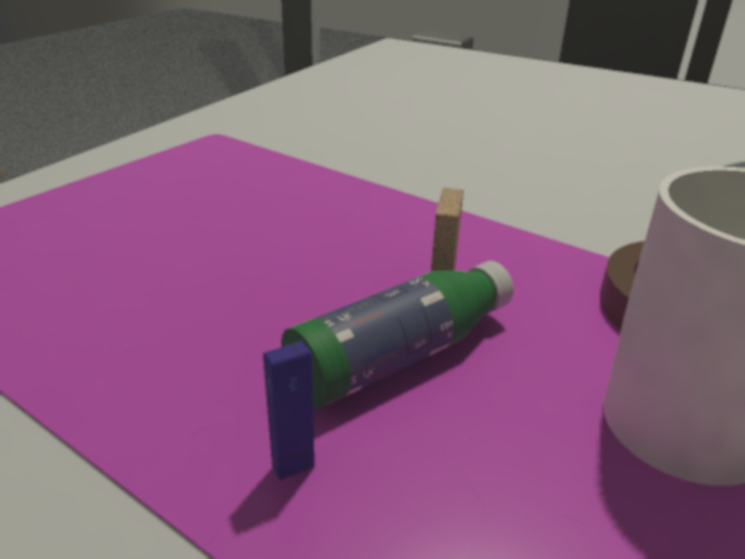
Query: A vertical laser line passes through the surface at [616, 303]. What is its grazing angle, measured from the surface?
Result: 0 deg
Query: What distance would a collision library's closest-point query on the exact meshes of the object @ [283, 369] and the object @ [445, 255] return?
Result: 0.152 metres
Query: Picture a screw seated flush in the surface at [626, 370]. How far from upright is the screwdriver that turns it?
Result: 89 deg
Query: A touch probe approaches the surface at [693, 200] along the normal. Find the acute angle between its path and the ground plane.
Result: 0 deg
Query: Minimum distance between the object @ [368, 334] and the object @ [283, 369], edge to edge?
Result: 0.021 metres
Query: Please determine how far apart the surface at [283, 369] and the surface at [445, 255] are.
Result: 0.174 metres
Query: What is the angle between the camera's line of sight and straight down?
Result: 58 deg
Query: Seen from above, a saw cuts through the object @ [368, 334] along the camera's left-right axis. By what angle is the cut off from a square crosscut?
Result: 52 deg
